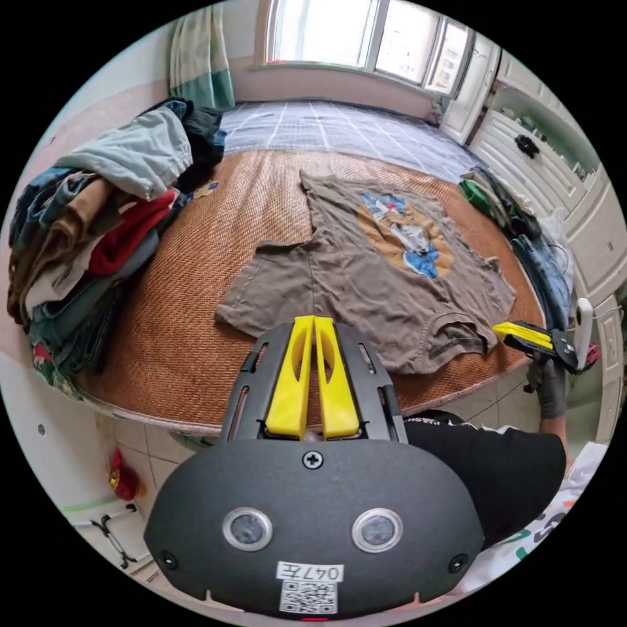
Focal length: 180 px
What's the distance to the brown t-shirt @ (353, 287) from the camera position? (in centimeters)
about 82.0cm
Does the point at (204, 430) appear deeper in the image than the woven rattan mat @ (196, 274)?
no
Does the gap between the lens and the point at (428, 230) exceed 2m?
no
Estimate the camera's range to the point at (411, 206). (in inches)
about 46.2in
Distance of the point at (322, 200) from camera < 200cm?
yes
